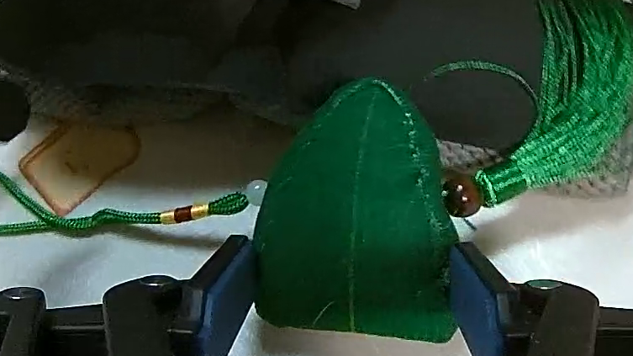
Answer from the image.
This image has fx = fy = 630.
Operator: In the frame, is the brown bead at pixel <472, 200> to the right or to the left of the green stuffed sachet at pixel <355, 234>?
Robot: right
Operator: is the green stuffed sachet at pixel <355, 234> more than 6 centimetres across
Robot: no
